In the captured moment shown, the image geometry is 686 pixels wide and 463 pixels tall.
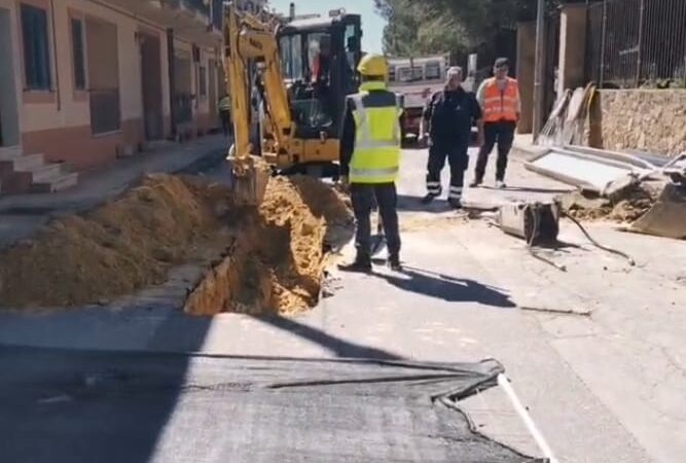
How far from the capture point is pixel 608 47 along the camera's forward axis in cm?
1689

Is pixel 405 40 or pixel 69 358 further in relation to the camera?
pixel 405 40

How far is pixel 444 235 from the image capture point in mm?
8945

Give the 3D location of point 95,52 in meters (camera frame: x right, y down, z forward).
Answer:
(-5.79, -4.17, 17.14)

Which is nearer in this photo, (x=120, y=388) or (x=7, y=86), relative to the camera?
(x=120, y=388)

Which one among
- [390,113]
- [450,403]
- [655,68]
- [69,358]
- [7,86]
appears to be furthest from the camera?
[655,68]

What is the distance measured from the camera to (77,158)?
14.8 meters

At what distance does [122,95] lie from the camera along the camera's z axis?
1820 centimetres

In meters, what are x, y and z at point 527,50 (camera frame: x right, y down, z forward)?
(6.13, -6.01, 24.44)

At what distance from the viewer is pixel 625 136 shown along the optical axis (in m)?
14.4

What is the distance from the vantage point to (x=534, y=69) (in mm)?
24031

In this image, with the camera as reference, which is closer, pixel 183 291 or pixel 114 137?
pixel 183 291

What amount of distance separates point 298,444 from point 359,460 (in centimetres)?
33

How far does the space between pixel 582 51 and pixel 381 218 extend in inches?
531

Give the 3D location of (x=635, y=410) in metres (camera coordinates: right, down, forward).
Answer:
(1.64, 1.00, 4.11)

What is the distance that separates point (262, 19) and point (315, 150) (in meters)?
3.01

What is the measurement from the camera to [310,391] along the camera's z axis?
4254 millimetres

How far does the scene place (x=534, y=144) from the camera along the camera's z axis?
1997cm

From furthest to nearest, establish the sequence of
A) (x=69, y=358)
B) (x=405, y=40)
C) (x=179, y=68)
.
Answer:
(x=405, y=40) > (x=179, y=68) > (x=69, y=358)

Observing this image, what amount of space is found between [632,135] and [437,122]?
5497mm

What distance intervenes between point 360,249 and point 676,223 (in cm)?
383

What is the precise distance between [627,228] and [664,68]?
21.6 ft

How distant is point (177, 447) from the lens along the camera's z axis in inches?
141
